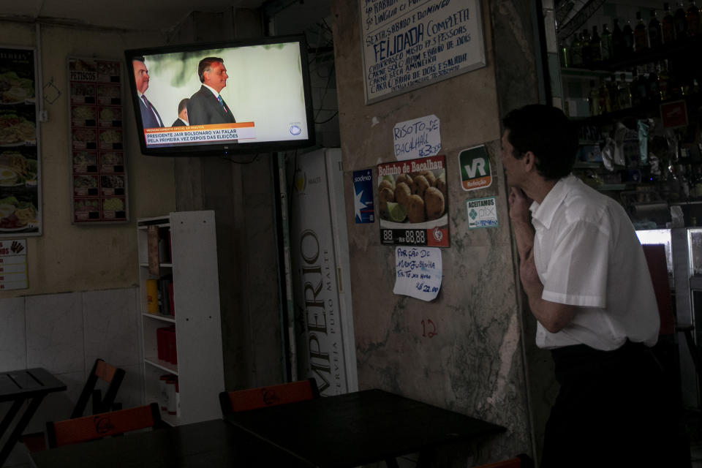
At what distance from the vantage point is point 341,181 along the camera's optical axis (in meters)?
4.21

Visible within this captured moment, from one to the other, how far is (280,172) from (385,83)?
178 centimetres

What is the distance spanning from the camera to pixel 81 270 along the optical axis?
466 centimetres

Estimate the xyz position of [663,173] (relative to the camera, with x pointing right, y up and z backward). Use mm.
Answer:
(2448, 472, -5109)

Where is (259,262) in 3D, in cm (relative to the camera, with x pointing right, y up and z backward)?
(-64, -20, -455)

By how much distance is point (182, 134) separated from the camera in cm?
405

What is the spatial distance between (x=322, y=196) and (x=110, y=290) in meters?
1.76

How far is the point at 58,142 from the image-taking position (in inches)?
182

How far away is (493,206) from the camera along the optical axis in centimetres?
239

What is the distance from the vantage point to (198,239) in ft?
13.7

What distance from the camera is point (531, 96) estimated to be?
2420 millimetres

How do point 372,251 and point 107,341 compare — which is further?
point 107,341

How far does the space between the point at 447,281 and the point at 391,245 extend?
1.35 feet

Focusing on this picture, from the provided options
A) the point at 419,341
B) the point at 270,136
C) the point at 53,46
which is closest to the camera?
the point at 419,341

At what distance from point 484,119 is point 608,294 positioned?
2.75 feet

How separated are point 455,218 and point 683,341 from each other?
269 centimetres

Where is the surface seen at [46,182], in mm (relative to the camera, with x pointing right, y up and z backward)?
(-2135, 361, -4574)

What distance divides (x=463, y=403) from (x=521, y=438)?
0.31m

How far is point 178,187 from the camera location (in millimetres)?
4906

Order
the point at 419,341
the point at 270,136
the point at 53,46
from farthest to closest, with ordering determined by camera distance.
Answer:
the point at 53,46 > the point at 270,136 > the point at 419,341

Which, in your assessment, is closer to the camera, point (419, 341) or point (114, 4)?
point (419, 341)

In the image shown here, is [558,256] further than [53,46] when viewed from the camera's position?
No

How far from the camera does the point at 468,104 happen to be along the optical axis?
2.48 meters
